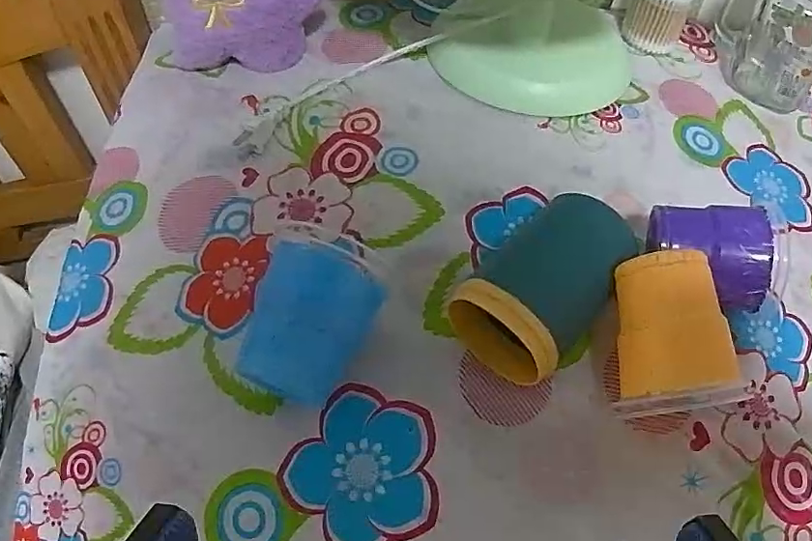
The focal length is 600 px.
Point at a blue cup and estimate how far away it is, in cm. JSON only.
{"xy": [321, 294], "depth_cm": 29.4}
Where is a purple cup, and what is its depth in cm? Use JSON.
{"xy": [740, 242], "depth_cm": 30.7}
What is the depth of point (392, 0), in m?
0.497
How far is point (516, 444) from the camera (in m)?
0.320
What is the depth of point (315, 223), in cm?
38.1
